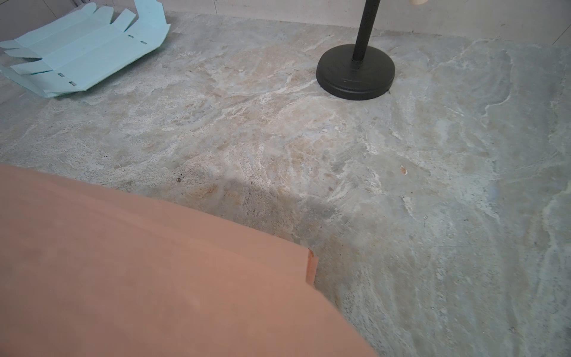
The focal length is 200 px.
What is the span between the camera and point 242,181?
23.5 cm

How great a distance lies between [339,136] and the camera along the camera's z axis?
0.259 m

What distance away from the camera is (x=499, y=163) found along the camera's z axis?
0.228m

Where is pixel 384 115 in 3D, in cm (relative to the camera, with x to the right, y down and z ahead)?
(15.0, -9.8, 27.2)

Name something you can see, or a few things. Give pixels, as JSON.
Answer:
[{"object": "box", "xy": [139, 278]}]

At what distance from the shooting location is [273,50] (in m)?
0.364

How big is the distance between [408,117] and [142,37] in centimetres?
50.6

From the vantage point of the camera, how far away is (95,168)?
25.7 cm

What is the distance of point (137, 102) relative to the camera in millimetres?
316

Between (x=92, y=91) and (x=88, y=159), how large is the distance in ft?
0.489

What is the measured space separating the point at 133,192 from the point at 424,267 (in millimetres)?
314

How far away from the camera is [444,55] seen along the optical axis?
0.326m

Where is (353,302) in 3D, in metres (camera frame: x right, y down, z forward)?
(0.068, 0.088, 0.172)

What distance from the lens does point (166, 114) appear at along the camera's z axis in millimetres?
298

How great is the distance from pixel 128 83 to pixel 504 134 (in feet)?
1.801

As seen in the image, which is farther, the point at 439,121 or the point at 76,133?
the point at 76,133

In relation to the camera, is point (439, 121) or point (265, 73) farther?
point (265, 73)

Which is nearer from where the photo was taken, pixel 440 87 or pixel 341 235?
pixel 341 235
